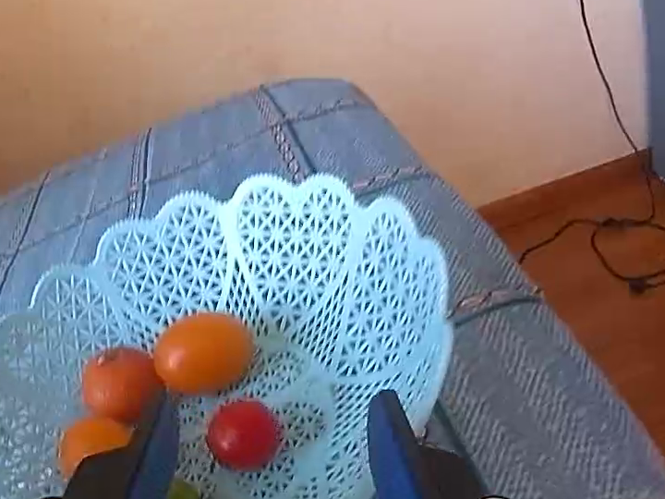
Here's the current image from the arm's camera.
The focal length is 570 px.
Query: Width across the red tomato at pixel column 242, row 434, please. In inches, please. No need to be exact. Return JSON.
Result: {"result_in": 1}
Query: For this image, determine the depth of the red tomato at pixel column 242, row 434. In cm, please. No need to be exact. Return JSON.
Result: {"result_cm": 20}
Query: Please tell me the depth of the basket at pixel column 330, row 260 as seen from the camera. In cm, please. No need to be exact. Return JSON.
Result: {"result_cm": 26}
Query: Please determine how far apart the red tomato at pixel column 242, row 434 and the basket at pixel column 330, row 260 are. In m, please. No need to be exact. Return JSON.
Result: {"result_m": 0.10}
